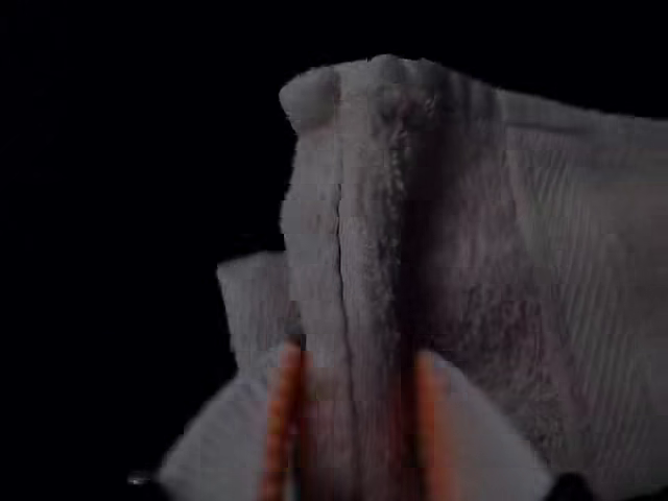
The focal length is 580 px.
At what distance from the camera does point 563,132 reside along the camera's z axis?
5.64 inches

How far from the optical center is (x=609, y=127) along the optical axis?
0.470 ft

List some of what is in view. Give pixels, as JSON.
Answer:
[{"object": "towel", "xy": [360, 209]}]

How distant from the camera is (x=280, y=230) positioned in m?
0.140

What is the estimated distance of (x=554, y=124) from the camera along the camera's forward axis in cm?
14.3
